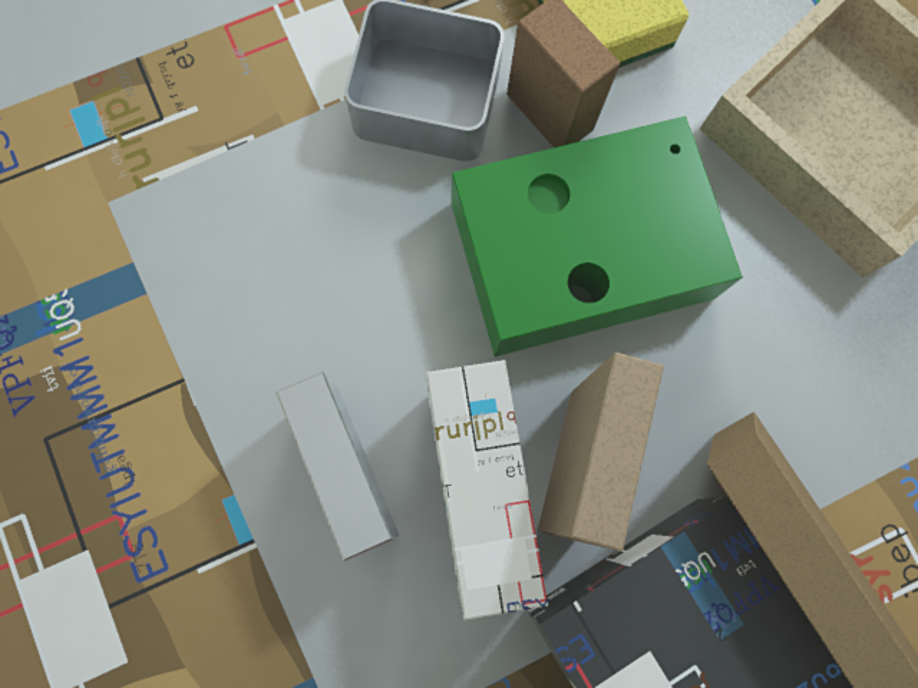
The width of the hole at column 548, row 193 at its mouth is 21 mm.
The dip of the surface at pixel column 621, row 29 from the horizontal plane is 1°.
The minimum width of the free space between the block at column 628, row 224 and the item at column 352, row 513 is 80 mm.
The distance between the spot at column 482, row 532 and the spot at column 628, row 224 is 164 mm.
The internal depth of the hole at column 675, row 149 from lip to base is 8 mm.
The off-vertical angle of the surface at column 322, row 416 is 90°.
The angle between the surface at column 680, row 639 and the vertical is 90°.
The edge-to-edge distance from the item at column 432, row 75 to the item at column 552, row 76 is 6 mm.
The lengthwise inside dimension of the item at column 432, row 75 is 69 mm.
